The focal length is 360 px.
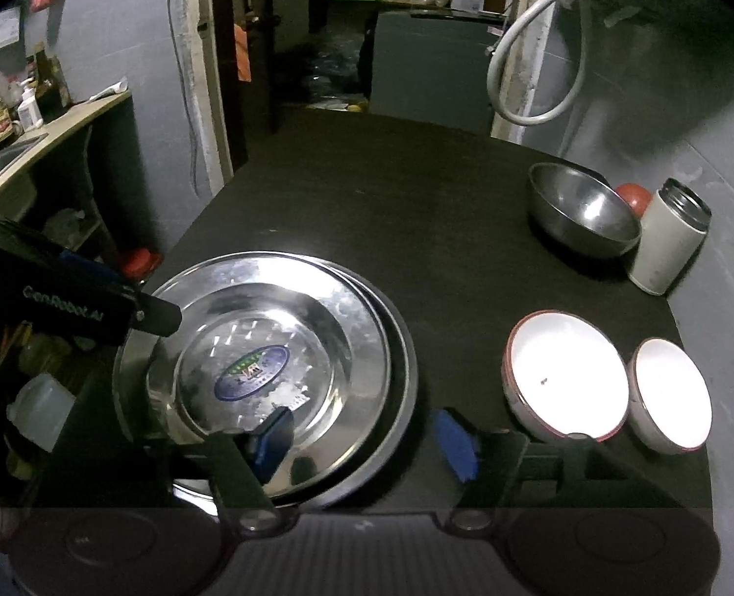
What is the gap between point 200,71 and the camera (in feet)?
2.301

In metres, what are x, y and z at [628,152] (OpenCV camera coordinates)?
(0.373, -0.218, 0.394)

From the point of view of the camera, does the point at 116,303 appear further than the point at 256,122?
No

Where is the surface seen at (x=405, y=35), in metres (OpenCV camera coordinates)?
(0.113, -0.775, 0.860)

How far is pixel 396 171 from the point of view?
387mm

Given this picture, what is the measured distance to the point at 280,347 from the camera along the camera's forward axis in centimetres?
22.1

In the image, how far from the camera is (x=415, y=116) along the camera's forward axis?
106.9 cm

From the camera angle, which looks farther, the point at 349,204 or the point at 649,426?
the point at 349,204

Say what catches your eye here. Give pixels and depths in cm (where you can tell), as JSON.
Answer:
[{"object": "white flask", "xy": [670, 237], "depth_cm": 24.9}, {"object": "counter", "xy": [49, 130]}, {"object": "steel bowl", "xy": [581, 212], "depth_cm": 32.8}, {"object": "larger white bowl", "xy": [567, 379], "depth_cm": 20.8}, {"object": "smaller white bowl", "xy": [674, 396], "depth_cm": 18.1}]

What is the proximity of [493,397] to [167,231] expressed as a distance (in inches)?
47.79

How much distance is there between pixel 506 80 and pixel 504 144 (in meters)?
0.302

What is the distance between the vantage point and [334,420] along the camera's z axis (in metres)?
0.181

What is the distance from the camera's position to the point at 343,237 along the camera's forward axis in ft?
1.003

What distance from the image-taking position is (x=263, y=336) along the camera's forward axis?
0.224m

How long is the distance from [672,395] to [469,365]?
15.7cm

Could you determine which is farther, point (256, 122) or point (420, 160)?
point (256, 122)

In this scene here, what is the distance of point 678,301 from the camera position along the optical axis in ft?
0.899

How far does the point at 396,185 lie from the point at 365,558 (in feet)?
1.178
